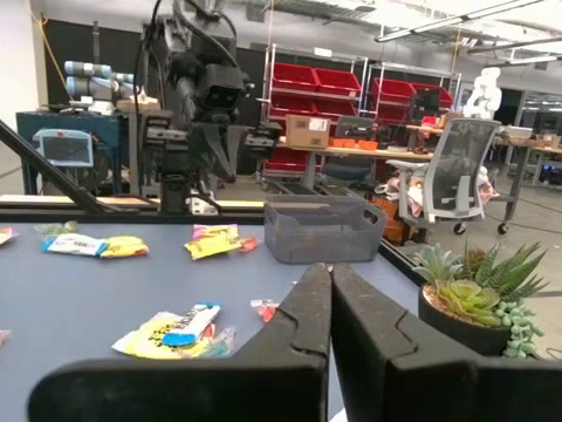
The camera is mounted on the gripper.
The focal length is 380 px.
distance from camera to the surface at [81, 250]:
56 cm
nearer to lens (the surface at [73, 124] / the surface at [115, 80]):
the surface at [73, 124]
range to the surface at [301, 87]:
389 cm
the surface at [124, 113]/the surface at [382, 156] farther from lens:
the surface at [382, 156]
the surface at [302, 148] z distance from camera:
293 cm
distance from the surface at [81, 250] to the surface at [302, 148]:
247 cm
